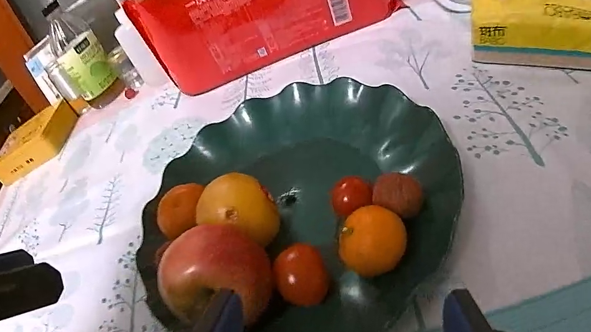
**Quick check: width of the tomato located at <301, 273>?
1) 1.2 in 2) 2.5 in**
1

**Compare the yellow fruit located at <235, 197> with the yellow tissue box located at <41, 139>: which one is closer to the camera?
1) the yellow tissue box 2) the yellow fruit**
2

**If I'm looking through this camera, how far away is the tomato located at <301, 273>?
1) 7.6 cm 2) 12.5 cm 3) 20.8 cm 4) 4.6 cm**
3

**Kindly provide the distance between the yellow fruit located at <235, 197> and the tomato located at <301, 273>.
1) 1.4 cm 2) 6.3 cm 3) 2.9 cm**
2

